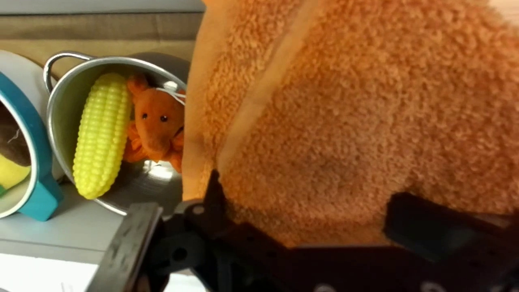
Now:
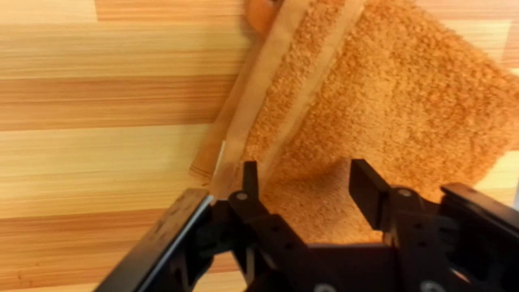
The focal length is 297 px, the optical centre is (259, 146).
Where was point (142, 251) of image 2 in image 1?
on the gripper
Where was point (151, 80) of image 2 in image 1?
out of view
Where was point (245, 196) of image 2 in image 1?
on the gripper
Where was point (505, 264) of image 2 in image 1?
on the gripper
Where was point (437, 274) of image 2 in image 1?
on the gripper
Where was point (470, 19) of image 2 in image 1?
out of view
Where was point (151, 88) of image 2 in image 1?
out of view
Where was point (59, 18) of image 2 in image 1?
out of view
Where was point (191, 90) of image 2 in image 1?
out of view
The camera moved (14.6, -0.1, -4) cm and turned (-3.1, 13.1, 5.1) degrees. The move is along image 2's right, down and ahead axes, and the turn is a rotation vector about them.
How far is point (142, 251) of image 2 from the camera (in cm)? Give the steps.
In image 1: it moves with the camera, so can't triangulate
Depth by eye: about 9.0 cm
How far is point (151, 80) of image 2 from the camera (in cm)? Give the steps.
In image 1: out of view, so can't triangulate
Depth by eye: about 17.4 cm
